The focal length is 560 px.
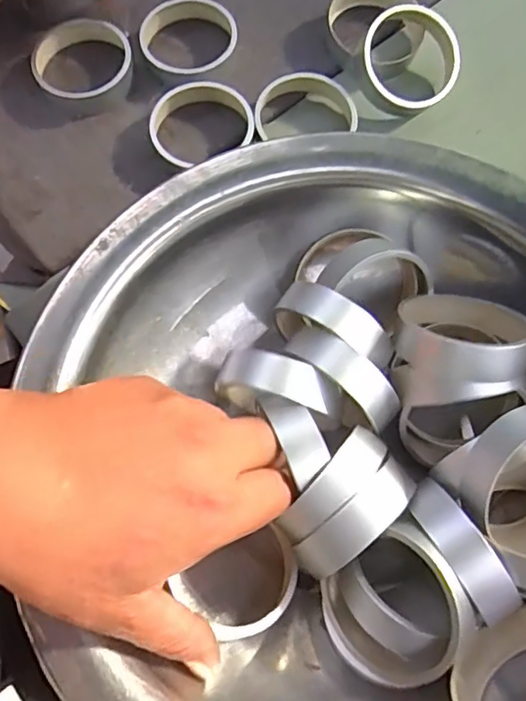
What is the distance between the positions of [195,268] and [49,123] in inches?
6.42

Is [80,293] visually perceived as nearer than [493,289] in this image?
Yes

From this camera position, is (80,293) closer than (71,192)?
Yes

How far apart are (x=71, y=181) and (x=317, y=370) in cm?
20.9

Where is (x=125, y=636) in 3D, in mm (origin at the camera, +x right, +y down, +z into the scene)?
(-54, 111, 224)

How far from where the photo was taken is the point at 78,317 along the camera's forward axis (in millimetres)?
274

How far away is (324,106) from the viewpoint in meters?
0.375

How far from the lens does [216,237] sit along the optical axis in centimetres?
30.3

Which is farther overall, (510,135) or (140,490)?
(510,135)

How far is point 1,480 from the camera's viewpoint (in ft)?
0.631

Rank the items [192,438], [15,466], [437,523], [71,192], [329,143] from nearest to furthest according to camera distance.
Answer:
1. [15,466]
2. [192,438]
3. [437,523]
4. [329,143]
5. [71,192]

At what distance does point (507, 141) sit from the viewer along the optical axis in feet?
1.175

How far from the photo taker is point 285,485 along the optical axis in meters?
0.254

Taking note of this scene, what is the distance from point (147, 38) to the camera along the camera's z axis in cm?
37.4

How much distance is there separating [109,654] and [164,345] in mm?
147

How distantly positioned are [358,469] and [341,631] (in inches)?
3.08

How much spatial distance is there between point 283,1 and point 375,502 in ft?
1.136

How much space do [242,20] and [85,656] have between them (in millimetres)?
391

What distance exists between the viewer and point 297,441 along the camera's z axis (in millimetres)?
268

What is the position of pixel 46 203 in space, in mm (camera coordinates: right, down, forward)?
(-138, -93, 354)

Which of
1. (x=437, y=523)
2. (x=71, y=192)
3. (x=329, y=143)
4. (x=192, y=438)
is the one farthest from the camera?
(x=71, y=192)

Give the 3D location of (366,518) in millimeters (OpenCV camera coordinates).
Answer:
(44, 72, 245)

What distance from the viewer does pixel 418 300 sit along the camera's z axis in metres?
0.294
